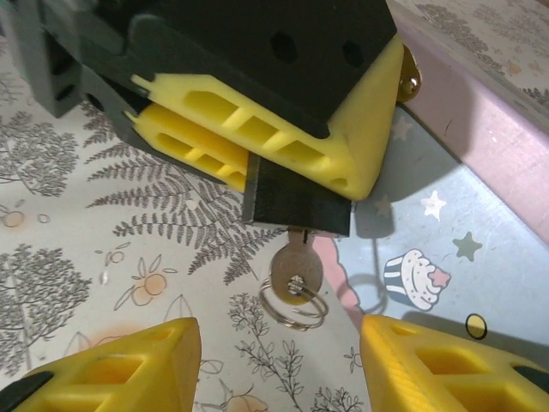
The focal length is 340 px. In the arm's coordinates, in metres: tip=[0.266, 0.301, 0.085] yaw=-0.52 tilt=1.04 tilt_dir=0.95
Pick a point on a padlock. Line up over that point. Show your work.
Padlock: pixel (296, 205)
Going straight down, the gripper lands at: (254, 371)
Gap right in the image ≈ 0.000 m
Gap up in the image ≈ 0.026 m
Image right, in the arm's axes = (cos(yaw), sin(yaw)) = (cos(-0.52), sin(-0.52)) = (0.868, -0.497)
Image up, in the arm's axes = (-sin(yaw), cos(yaw)) = (0.497, 0.868)
Move = gap right × image right + gap up × image up = 0.000 × (0.868, -0.497) + 0.026 × (0.497, 0.868) = (0.013, 0.023) m
Target = tip + move = (0.266, 0.301) + (0.013, 0.023) = (0.279, 0.324) m
Length of the move = √(0.013² + 0.023²) = 0.026 m
Lined up to begin with (within 0.02 m)? 0.026 ≥ 0.02, so no
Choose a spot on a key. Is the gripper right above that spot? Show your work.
Key: pixel (296, 262)
Going straight down, the gripper lands at: (254, 371)
Gap right in the image ≈ 0.007 m
Gap up in the image ≈ 0.025 m
Image right, in the arm's axes = (cos(yaw), sin(yaw)) = (cos(-0.52), sin(-0.52)) = (0.868, -0.497)
Image up, in the arm's axes = (-sin(yaw), cos(yaw)) = (0.497, 0.868)
Move = gap right × image right + gap up × image up = 0.007 × (0.868, -0.497) + 0.025 × (0.497, 0.868) = (0.019, 0.018) m
Target = tip + move = (0.266, 0.301) + (0.019, 0.018) = (0.285, 0.319) m
Length of the move = √(0.019² + 0.018²) = 0.026 m
Lined up (within 0.02 m)? 0.026 ≥ 0.02, so no
